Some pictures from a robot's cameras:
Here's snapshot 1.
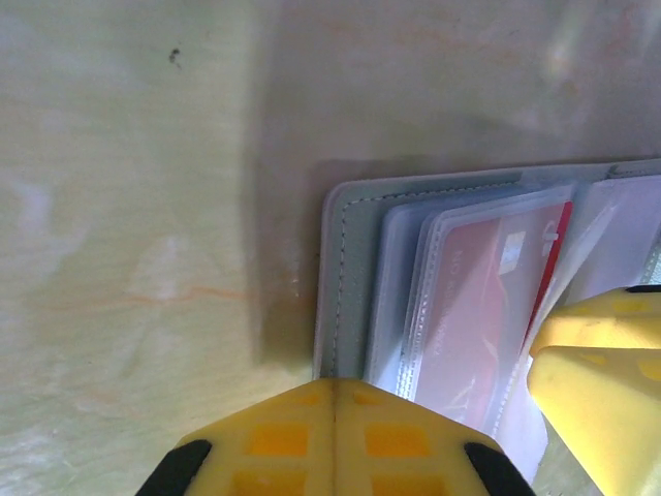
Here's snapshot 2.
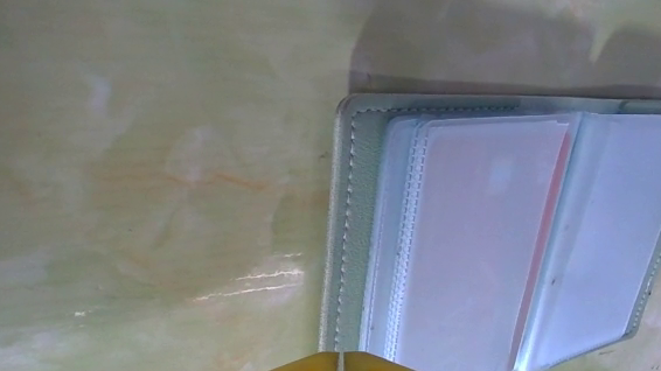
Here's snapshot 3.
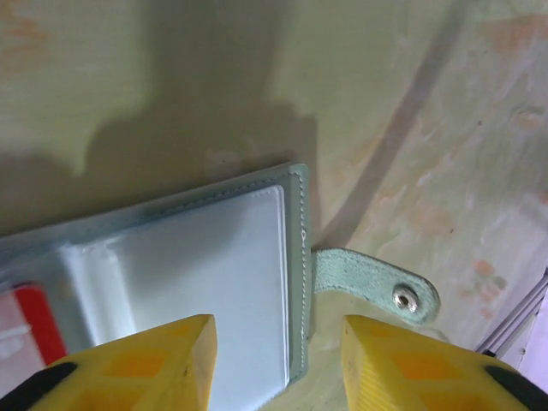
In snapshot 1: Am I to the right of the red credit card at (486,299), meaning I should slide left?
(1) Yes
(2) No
(2)
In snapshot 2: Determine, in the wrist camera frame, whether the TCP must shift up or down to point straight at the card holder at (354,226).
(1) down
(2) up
(2)
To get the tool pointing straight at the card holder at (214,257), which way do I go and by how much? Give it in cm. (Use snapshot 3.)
Left by 2 centimeters; up by 1 centimeter
